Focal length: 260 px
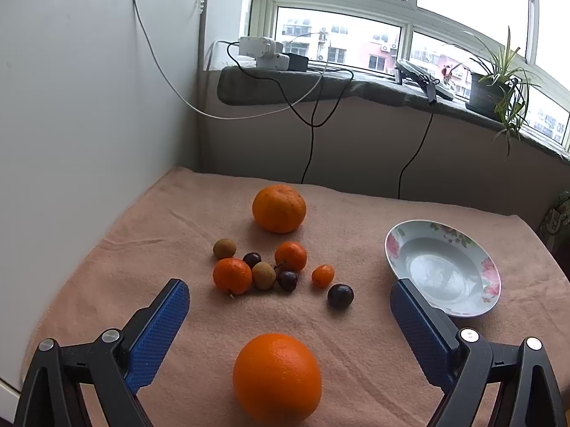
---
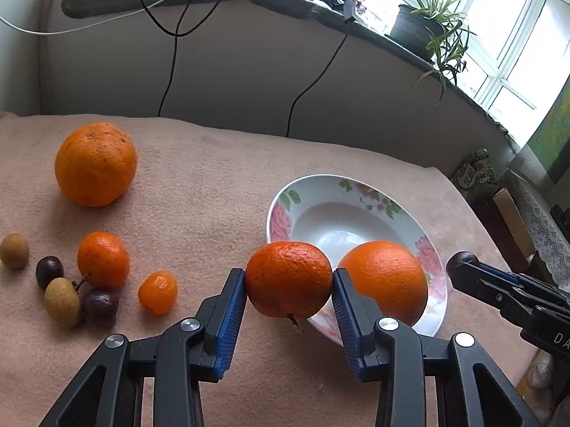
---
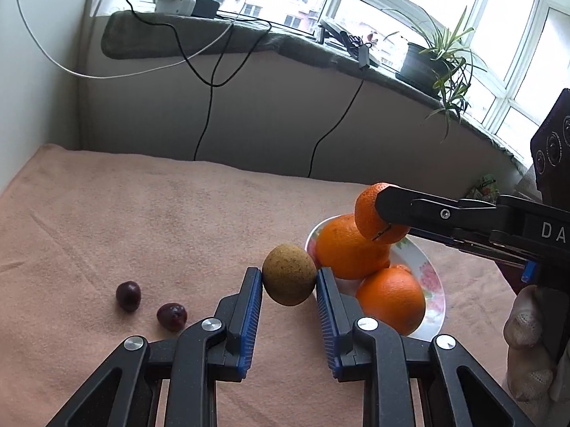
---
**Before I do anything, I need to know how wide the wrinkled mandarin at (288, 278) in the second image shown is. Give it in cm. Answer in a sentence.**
Side to side, the width of the wrinkled mandarin at (288, 278) in the second image shown is about 3.7 centimeters.

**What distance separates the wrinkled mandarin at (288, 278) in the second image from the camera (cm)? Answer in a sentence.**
The distance from the camera to the wrinkled mandarin at (288, 278) in the second image comes out to 10.2 centimeters.

